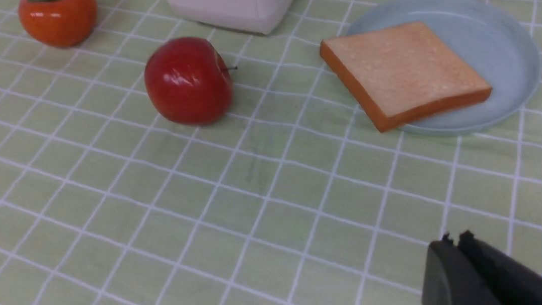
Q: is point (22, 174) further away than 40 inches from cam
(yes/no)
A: No.
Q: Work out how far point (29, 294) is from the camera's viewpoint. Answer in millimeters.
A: 376 millimeters.
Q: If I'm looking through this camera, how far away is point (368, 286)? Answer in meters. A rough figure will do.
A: 0.34 meters.
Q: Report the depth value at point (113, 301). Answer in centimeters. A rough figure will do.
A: 36 centimeters.
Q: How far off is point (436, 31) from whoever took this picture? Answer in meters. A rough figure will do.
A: 0.49 meters.
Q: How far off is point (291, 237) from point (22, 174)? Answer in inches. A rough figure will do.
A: 11 inches.
